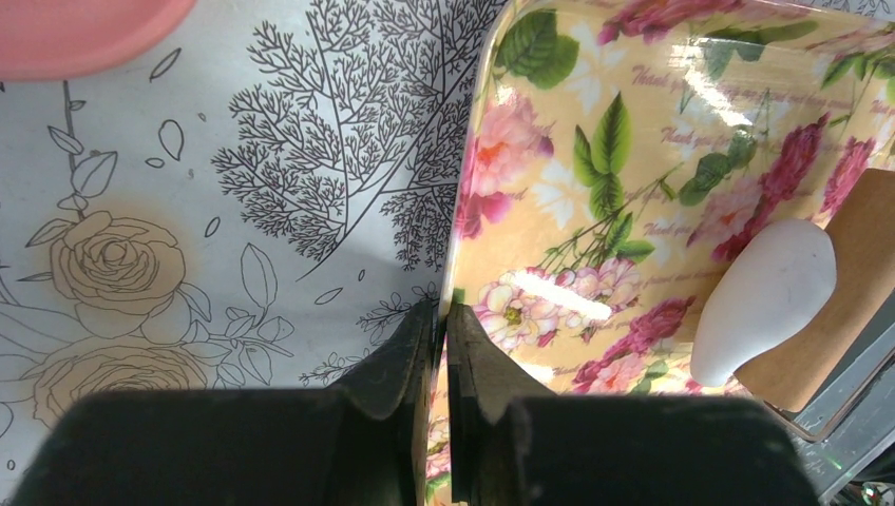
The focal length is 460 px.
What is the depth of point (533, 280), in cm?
15.8
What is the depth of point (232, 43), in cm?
9.2
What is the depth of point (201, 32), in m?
0.089
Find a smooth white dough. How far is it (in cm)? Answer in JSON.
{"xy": [772, 292], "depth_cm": 18.0}
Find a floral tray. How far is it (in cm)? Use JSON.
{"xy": [682, 120], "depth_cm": 14.8}
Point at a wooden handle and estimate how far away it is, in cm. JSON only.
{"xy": [784, 374], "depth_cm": 19.7}
